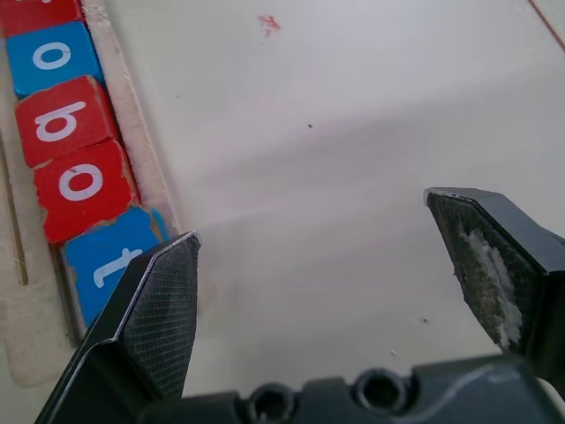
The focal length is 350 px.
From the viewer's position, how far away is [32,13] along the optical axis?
0.442 feet

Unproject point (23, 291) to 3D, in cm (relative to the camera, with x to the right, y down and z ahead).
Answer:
(-7.5, 2.3, 10.1)

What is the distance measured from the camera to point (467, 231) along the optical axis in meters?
0.081

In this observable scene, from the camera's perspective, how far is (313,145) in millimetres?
137

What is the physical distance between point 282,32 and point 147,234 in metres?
0.110

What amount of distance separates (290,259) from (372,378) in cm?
6.7

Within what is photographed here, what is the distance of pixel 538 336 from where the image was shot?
6.1 centimetres

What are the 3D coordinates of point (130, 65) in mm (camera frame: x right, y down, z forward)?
(-61, -60, 141)

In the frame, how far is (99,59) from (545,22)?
7.44 inches

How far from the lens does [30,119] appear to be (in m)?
0.117

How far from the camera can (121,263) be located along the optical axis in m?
0.103

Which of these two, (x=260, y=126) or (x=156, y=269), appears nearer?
(x=156, y=269)

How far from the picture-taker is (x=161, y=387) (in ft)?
0.220

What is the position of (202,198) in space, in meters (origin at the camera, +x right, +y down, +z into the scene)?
(-0.027, -0.005, 0.127)

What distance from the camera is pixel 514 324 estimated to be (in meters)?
0.067

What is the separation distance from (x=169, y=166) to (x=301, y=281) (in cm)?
6.4

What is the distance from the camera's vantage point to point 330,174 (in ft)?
0.433

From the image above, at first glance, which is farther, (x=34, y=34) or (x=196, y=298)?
(x=34, y=34)

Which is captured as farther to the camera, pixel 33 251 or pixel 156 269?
pixel 33 251

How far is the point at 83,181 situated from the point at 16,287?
37 mm
